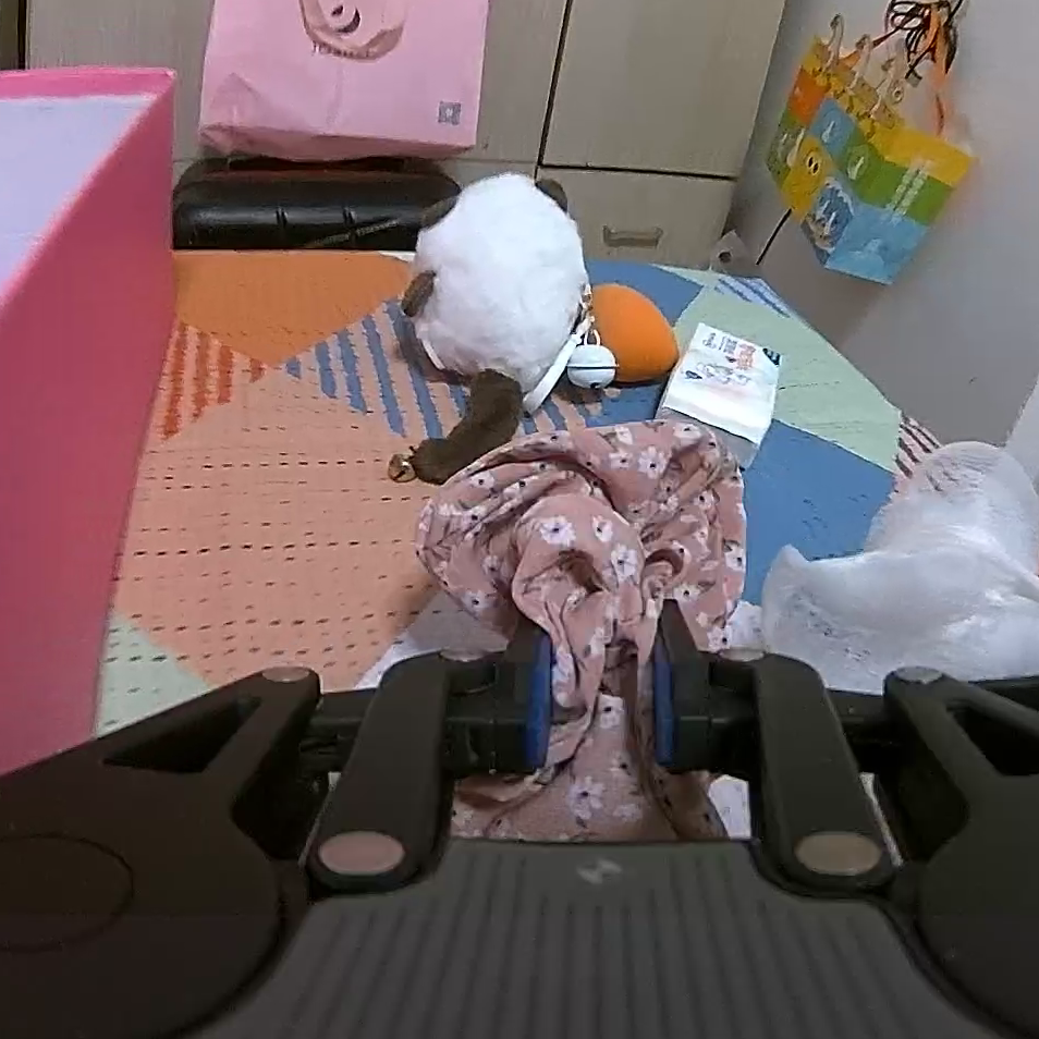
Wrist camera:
Is the pink bag at column 345, row 38 neither right of the centre nor in the exact middle of the photo?
yes
One statement says the pink bag at column 345, row 38 is right of the image centre; another says it is left. Which should be rejected, the second or the first?
the first
If you need the shorter item, which of the orange plush at column 642, row 343 or the white plush at column 503, row 259 should you not choose?
the white plush
